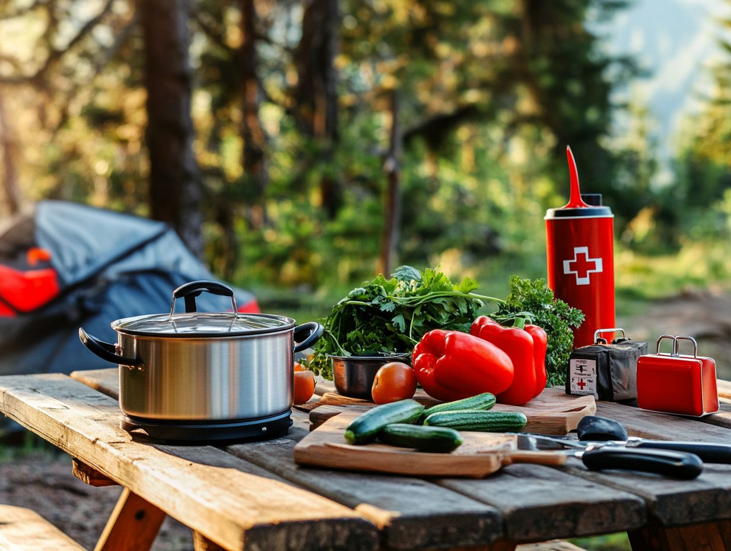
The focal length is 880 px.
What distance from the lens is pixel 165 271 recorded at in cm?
596

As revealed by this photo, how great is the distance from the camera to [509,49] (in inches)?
600

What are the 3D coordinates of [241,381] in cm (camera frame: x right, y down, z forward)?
(-26, 22, 183)

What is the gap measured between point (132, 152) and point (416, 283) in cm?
1144

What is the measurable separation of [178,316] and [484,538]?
0.92 meters

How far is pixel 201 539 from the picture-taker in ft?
5.35

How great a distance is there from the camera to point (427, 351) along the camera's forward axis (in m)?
2.15

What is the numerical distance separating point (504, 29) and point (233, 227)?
7165mm

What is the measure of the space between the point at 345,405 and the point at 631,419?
26.8 inches

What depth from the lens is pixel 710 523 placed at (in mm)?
2012

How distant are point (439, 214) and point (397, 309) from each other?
37.5ft

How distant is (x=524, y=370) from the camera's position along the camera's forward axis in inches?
83.8

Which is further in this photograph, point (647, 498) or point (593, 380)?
point (593, 380)

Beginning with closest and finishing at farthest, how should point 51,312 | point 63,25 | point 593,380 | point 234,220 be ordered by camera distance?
point 593,380, point 51,312, point 234,220, point 63,25

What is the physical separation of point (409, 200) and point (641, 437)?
1145 centimetres

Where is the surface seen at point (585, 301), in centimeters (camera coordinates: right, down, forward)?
(64, 7, 254)

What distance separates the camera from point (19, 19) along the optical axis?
13695mm

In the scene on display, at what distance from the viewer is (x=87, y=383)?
2.83 meters

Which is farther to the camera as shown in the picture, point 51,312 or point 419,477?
point 51,312

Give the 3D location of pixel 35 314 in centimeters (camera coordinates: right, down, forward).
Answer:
(-207, 25, 551)

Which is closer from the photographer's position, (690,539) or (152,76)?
(690,539)

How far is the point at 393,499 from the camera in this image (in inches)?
57.0

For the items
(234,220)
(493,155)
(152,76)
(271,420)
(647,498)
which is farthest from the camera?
(493,155)
